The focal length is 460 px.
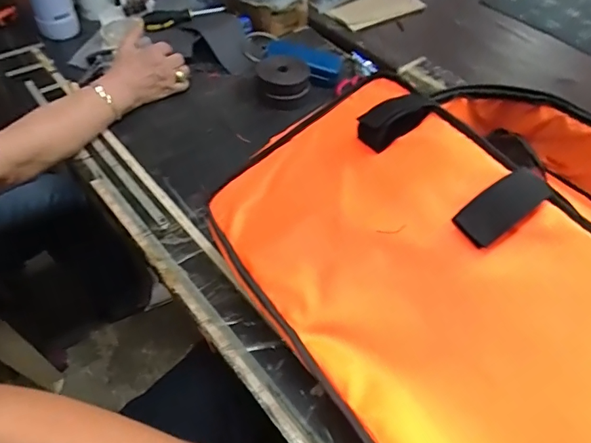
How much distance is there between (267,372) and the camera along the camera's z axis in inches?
20.62

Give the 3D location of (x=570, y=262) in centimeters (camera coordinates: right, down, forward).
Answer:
(23.3, 3.5, 39.1)

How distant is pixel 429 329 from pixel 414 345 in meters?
0.020

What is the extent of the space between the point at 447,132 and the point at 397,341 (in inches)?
8.69

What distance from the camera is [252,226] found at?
0.514m

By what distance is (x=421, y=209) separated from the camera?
0.447m

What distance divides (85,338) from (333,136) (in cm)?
111.7

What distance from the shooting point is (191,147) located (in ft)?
2.549

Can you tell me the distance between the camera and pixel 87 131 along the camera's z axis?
73.9 centimetres

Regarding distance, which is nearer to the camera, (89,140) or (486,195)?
(486,195)

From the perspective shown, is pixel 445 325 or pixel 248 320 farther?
pixel 248 320

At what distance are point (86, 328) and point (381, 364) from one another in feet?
3.757

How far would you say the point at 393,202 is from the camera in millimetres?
464

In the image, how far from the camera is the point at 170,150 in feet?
2.514

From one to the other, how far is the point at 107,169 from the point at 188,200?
0.144 meters

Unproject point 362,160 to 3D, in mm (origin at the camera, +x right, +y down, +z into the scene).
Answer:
(72, -66, 499)

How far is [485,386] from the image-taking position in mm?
383

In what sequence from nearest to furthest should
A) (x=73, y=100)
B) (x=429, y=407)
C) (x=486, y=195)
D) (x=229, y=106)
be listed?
(x=429, y=407), (x=486, y=195), (x=73, y=100), (x=229, y=106)

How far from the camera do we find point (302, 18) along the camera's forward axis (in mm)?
1017

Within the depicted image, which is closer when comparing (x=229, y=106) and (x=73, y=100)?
(x=73, y=100)

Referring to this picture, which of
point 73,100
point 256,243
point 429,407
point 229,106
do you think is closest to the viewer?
point 429,407

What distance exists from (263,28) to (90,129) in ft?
1.470

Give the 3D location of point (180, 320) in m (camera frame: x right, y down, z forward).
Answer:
(-0.346, 0.299, 1.388)
